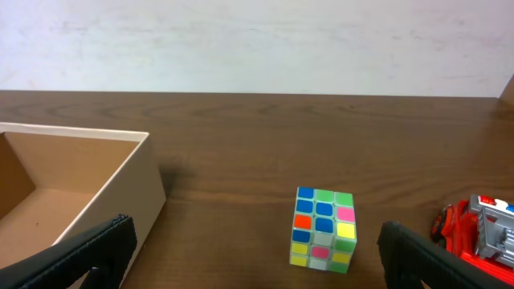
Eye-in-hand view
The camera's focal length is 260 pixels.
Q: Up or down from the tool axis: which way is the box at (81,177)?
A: Down
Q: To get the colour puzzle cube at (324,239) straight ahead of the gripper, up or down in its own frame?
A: Down
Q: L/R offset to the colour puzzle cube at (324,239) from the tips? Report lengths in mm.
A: Right by 60 millimeters
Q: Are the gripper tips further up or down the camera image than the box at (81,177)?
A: Down
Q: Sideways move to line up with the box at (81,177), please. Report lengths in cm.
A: Left by 21.4 centimeters
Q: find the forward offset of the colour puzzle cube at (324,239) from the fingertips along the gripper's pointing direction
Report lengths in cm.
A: 10.1 centimeters
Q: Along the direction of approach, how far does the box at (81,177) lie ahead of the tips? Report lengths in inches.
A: 7.8 inches
